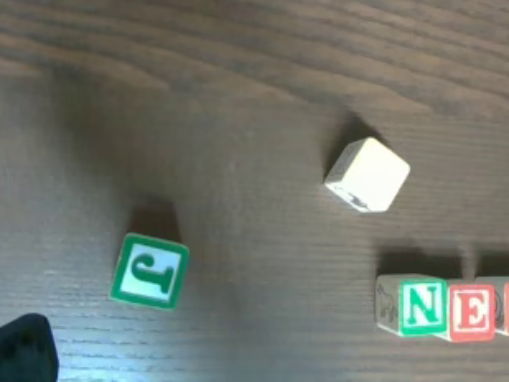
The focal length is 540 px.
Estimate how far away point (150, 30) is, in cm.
28.9
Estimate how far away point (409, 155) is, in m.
0.330
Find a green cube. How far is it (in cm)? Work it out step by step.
Location: (152, 262)
Endpoints: (143, 304), (158, 238)
Apparent size = √((158 - 143)² + (304 - 238)²) = 68 px
Actual size ≈ 3.1 cm
Depth = focal length · actual size / apparent size = 540 · 3.1 / 68 = 24.6 cm
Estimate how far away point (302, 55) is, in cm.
31.6
